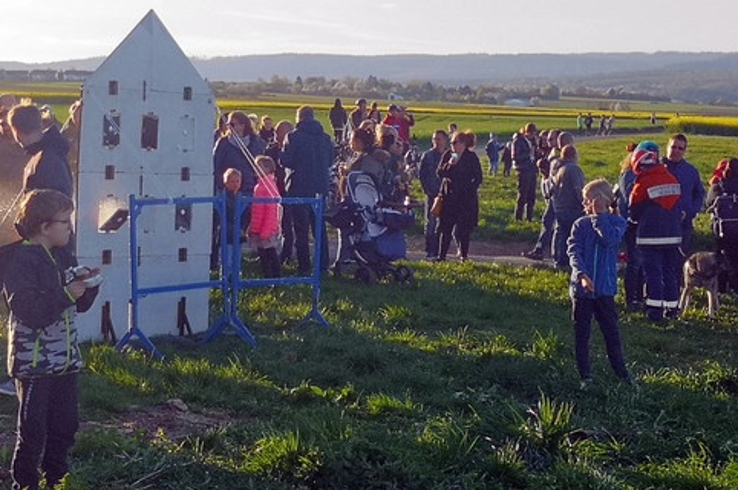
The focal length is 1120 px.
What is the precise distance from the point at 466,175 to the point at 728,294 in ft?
13.0

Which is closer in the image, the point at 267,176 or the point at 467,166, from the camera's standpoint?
the point at 267,176

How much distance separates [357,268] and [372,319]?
275 centimetres

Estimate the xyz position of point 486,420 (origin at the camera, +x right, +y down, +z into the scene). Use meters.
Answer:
(0.78, 1.17, 7.60)

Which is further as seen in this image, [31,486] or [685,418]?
[685,418]

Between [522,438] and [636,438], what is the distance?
0.93 meters

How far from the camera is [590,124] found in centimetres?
6552

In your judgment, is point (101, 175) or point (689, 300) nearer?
point (101, 175)

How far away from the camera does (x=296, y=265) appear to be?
50.5ft

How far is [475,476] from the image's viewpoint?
6469mm

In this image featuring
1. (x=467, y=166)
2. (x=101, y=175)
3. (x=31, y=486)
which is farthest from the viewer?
(x=467, y=166)

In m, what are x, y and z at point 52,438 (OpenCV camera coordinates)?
(-1.71, 1.05, 5.97)

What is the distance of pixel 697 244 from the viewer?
18.5 m

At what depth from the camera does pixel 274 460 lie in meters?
6.62

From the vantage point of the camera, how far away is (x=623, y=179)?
1488cm

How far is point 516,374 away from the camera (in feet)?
31.1

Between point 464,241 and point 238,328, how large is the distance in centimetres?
701

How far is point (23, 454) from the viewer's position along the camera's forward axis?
5.86 metres

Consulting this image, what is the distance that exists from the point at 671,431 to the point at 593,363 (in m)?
2.43

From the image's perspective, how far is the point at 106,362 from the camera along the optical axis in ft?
31.3

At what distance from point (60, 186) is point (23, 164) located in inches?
55.8

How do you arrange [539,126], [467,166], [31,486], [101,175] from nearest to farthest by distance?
[31,486], [101,175], [467,166], [539,126]

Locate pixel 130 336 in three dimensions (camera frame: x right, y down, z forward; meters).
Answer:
(-2.22, 0.85, 10.30)
